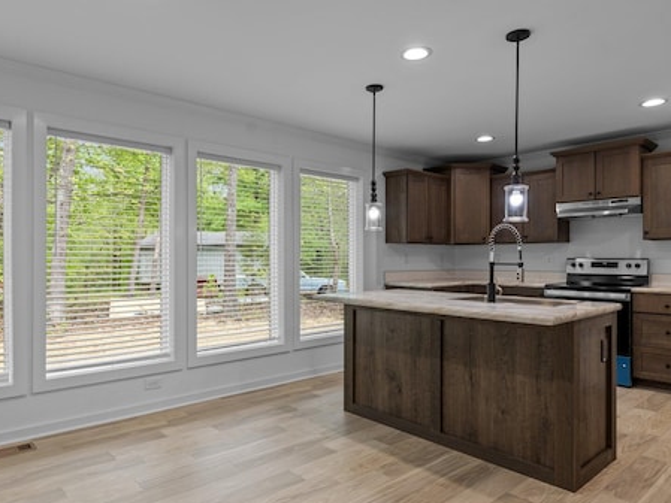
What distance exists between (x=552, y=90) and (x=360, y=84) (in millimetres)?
1458

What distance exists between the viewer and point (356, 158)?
5.46m

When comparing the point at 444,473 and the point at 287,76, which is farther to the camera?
the point at 287,76

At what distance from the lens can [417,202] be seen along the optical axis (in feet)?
18.8

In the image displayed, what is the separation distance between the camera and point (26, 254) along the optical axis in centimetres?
319

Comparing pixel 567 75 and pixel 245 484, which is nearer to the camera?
pixel 245 484

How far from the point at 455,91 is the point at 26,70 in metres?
3.05

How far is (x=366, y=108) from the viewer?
4208 millimetres

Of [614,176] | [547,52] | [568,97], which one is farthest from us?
[614,176]

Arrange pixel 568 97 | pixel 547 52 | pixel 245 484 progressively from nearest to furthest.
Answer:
pixel 245 484 < pixel 547 52 < pixel 568 97

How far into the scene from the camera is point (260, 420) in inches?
143

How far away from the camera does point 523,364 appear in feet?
9.20

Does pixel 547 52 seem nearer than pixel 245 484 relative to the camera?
No

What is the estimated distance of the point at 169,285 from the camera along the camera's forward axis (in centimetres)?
394

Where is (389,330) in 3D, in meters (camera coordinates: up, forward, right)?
(-0.58, 3.56, 0.39)

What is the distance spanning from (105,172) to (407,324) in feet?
8.31

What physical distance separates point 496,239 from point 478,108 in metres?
2.46

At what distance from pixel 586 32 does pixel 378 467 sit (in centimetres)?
276

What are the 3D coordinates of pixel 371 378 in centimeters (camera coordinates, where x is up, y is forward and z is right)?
(-96, 368, 27)

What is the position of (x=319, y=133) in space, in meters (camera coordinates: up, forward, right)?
(1.21, 5.00, -0.18)

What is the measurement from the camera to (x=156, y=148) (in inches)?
154

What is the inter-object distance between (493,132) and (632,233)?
1858 millimetres

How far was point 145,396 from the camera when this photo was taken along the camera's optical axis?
3769 millimetres
